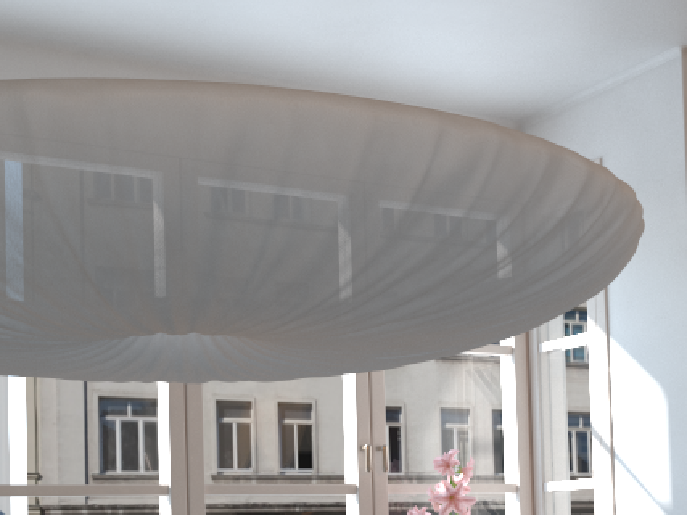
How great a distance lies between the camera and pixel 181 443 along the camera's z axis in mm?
4732

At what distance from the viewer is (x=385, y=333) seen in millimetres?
2139

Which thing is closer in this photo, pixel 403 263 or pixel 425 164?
pixel 425 164

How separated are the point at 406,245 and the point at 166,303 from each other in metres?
0.33

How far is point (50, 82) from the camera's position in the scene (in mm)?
1628

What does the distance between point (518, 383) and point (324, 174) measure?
3.82 metres

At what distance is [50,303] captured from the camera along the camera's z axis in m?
1.90

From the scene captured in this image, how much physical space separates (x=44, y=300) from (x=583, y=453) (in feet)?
165

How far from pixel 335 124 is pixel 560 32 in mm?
3172

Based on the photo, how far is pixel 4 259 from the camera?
5.84ft

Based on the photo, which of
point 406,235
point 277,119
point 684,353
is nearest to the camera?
point 277,119

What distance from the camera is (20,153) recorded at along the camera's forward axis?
5.39 feet

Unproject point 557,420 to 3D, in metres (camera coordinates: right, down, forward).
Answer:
(4.82, 3.64, 31.87)

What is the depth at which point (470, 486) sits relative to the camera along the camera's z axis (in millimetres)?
5224

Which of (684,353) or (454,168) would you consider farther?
(684,353)

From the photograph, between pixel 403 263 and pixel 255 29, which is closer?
pixel 403 263

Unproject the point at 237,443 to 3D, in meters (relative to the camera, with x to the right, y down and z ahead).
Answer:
(-4.03, 7.01, 54.28)

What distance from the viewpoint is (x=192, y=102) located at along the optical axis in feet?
5.32

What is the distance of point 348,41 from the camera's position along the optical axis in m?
4.78

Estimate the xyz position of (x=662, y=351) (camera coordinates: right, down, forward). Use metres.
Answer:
(1.07, 0.31, 4.75)

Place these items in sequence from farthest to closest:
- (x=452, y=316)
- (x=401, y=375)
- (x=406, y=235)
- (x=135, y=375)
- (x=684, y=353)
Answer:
1. (x=401, y=375)
2. (x=684, y=353)
3. (x=135, y=375)
4. (x=452, y=316)
5. (x=406, y=235)

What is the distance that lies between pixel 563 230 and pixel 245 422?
5306 cm

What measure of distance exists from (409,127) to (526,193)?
21 centimetres
